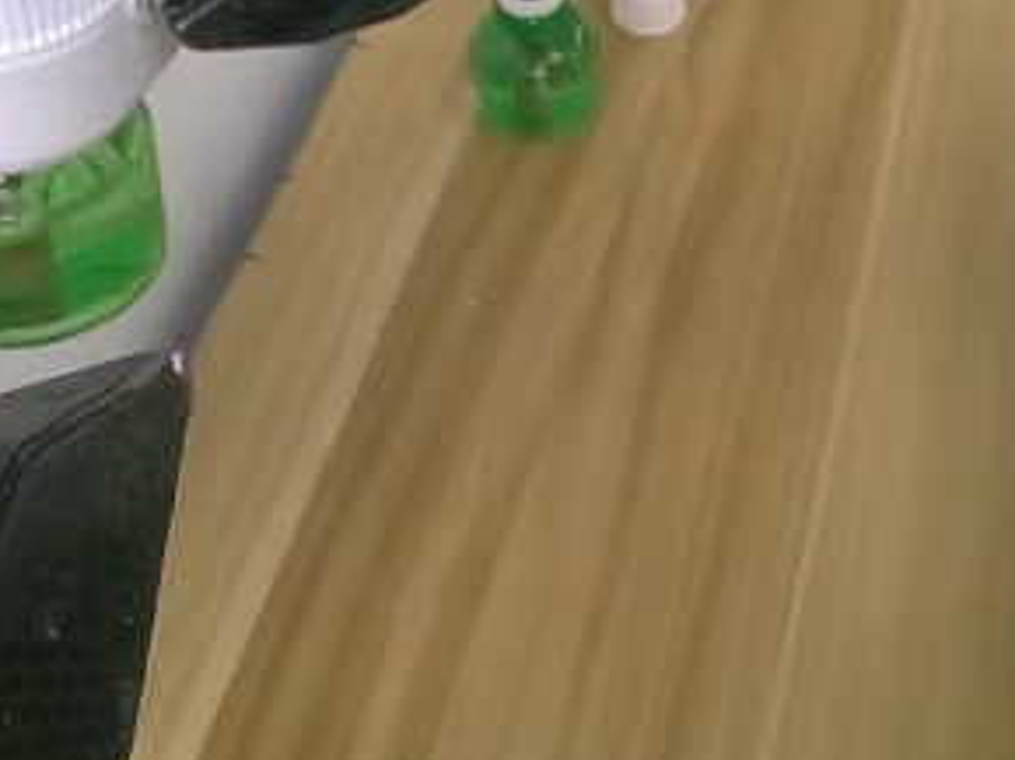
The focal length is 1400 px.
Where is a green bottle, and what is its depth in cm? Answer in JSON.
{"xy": [533, 50], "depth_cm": 45.4}
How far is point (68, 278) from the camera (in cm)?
19.1
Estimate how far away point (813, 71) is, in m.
0.49
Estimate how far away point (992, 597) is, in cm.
37.2
